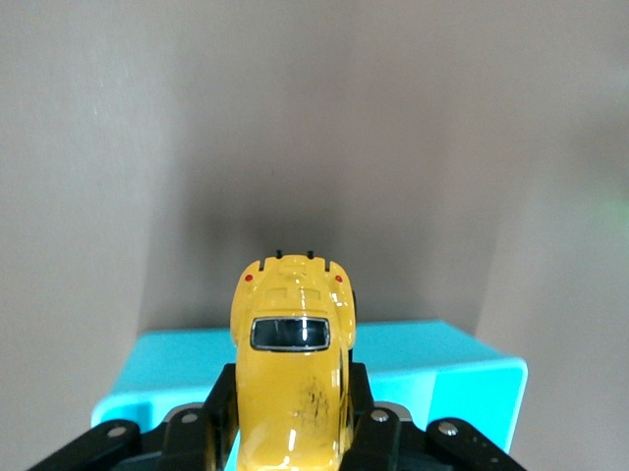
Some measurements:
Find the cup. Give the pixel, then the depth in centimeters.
No cup visible

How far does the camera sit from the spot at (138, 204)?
28.6 cm

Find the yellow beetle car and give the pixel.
(295, 353)

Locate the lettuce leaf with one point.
Lettuce leaf not found

